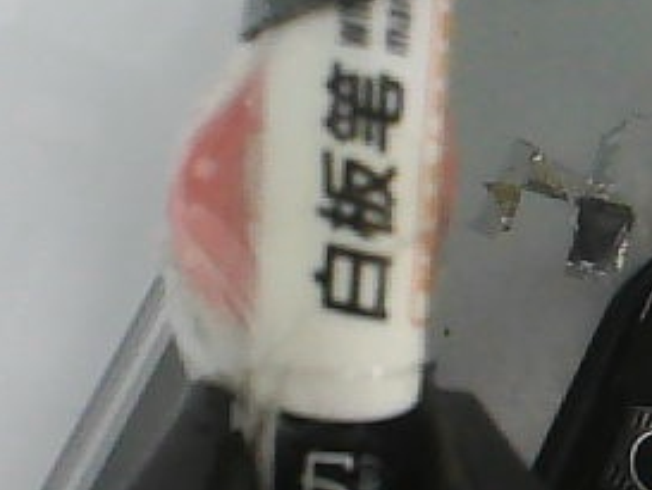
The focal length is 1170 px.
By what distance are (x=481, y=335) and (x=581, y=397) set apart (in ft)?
0.353

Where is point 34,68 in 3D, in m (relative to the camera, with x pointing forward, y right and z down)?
(0.328, -0.082, -0.050)

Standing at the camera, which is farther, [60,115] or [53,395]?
[53,395]

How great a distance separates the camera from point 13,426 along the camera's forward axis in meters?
0.358

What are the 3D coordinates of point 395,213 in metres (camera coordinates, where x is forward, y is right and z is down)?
(0.105, 0.006, -0.003)

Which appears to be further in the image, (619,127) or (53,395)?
(619,127)

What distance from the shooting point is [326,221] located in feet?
0.342

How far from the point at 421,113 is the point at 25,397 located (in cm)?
27.8

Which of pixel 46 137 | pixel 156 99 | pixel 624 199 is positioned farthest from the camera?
pixel 624 199

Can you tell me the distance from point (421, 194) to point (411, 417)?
0.070ft

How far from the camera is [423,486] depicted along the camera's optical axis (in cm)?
10.9

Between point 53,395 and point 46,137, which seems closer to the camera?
point 46,137

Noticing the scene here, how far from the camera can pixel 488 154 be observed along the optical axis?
1.119 m

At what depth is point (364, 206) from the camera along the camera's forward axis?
0.342ft

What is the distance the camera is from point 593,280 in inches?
42.30

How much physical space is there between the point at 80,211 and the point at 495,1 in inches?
34.87

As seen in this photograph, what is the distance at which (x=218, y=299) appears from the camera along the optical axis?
11.2cm

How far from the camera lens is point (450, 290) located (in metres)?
1.080

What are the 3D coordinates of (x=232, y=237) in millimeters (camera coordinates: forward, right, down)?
(109, -9, -1)

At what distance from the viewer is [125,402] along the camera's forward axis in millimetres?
384

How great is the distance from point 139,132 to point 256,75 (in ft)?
0.875

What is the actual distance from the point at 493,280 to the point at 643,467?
262 millimetres

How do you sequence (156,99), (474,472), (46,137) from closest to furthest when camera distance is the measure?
(474,472) < (46,137) < (156,99)
